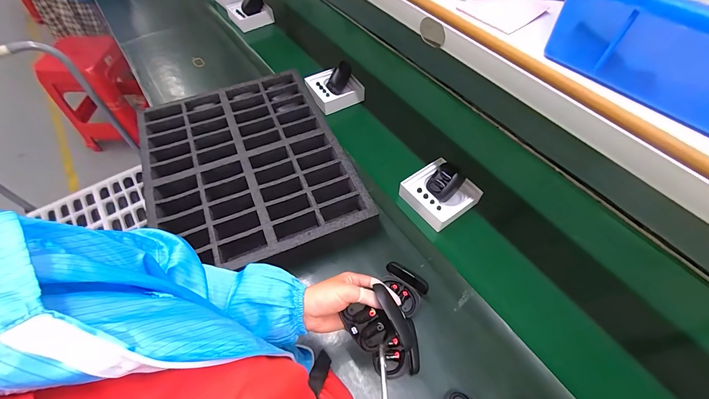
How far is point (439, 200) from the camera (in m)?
0.681
